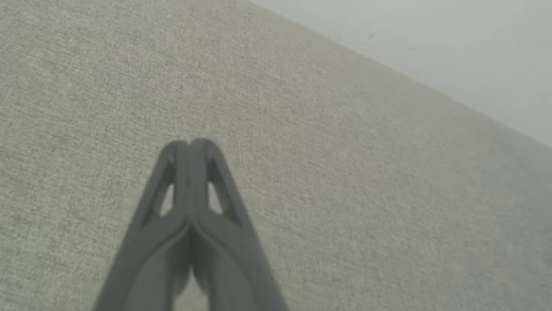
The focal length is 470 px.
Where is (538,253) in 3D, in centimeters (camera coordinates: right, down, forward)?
(18.7, 6.9, 36.8)

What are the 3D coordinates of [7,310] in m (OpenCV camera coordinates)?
(-0.093, 0.054, 0.153)

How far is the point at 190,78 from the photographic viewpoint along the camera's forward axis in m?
0.287

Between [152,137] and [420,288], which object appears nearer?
[152,137]

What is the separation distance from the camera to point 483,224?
13.93 inches

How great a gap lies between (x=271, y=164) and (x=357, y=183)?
0.063 meters

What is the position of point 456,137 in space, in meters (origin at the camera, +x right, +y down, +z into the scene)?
(0.159, -0.018, 0.441)

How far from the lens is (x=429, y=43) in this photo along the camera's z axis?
2.284 ft

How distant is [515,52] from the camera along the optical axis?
2.367 feet

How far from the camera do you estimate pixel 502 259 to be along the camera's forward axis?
13.24 inches

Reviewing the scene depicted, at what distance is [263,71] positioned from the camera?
0.344 metres

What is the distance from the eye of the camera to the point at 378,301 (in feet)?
0.820

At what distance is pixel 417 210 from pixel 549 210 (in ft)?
0.594

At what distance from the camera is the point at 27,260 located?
0.543 ft

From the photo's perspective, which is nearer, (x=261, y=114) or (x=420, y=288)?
(x=420, y=288)

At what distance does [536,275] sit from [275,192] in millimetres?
205

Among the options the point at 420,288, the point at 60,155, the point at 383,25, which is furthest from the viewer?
the point at 383,25

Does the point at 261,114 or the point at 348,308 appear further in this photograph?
the point at 261,114

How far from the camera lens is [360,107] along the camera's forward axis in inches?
15.03

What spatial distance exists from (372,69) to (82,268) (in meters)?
0.355

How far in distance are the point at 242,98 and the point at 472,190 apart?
0.199m

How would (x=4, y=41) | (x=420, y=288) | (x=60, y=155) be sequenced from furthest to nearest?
1. (x=420, y=288)
2. (x=4, y=41)
3. (x=60, y=155)

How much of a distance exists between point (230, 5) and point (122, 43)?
0.532ft
